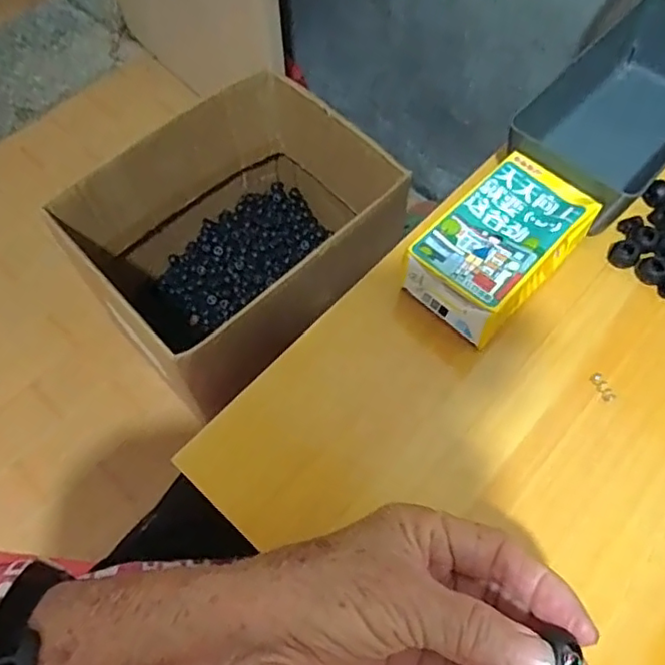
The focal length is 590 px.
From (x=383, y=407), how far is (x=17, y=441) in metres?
0.709

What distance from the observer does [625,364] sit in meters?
0.346

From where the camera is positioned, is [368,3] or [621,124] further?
[368,3]

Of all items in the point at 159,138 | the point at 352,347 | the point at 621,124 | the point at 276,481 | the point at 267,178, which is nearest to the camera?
the point at 276,481

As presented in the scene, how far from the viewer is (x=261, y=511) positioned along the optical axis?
1.020 ft

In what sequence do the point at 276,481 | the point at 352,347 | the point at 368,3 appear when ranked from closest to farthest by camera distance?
the point at 276,481 → the point at 352,347 → the point at 368,3

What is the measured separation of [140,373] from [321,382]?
2.121 feet

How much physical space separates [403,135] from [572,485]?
0.783 m

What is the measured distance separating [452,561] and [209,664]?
10.3cm

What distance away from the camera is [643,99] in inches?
17.87

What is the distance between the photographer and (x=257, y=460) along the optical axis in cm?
32.0

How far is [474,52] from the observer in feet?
2.516

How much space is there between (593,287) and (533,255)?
6.9 cm

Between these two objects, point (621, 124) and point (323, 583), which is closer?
point (323, 583)

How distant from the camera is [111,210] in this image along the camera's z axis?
2.453ft

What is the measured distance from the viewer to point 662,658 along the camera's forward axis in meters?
0.277

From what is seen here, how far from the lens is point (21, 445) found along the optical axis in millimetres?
844

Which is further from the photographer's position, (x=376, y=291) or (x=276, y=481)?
(x=376, y=291)

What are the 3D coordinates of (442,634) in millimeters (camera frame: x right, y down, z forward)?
(40, 111, 218)

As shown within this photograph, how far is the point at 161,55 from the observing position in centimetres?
126.9

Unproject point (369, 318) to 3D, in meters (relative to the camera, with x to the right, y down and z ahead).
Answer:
(0.022, -0.008, 0.361)

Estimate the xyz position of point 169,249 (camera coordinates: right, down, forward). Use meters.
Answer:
(-0.253, -0.128, 0.923)

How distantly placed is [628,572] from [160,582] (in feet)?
0.735
